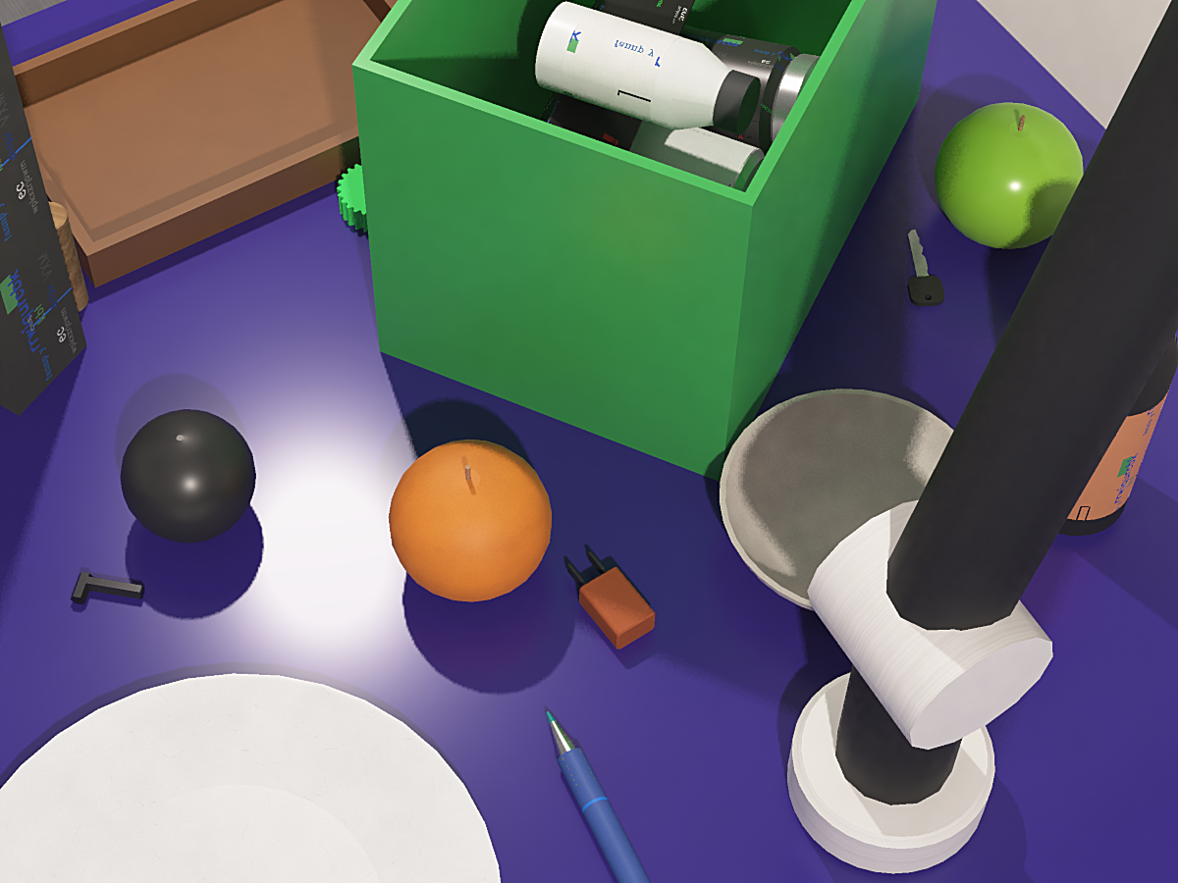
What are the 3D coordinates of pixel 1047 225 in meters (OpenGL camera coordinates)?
(0.249, 0.118, -1.262)

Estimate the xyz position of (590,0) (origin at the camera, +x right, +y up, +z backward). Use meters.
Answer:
(0.001, 0.259, -1.361)

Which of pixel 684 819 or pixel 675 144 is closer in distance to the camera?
pixel 684 819

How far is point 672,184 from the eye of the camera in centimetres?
104.0

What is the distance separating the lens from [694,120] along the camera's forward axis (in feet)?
3.82

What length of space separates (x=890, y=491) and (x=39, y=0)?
1.40 meters

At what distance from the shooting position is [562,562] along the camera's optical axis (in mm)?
1179

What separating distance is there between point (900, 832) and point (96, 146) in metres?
0.61

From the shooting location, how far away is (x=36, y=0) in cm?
231.7

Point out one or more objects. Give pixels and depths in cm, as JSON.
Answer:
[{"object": "plug", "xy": [614, 604], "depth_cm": 114.7}, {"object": "key", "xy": [922, 279], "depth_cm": 128.4}]

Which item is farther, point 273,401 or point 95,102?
point 95,102

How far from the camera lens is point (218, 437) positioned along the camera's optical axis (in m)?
1.15

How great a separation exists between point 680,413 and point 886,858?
25.0cm

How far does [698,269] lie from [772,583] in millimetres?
162

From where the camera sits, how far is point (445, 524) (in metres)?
1.11

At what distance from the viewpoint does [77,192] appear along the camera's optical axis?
4.299 ft

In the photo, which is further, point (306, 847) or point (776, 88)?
point (776, 88)

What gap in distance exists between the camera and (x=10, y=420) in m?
1.22
